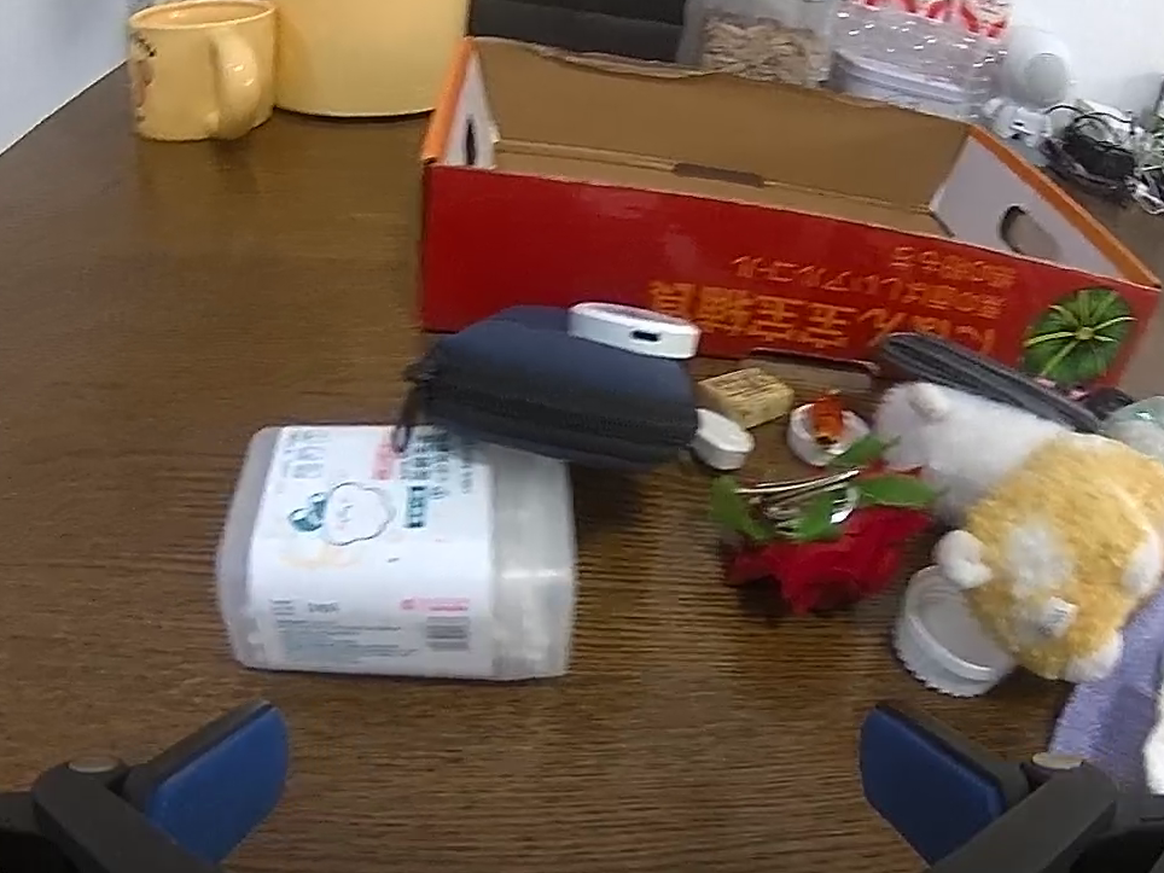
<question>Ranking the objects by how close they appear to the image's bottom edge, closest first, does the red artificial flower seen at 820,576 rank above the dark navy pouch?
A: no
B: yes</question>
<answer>B</answer>
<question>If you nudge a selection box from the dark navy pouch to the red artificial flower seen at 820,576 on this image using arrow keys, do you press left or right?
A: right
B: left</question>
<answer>A</answer>
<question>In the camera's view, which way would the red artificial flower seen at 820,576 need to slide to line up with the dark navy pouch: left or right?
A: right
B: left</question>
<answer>B</answer>
